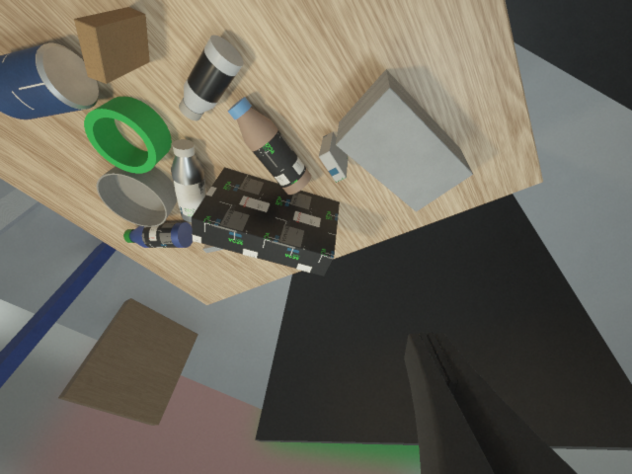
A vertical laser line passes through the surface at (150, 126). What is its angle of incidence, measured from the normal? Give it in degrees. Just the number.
90
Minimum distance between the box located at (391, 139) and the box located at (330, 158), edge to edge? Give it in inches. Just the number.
0.6
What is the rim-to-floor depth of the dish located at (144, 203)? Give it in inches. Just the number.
1.7
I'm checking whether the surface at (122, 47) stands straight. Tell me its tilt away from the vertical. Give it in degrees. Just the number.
0
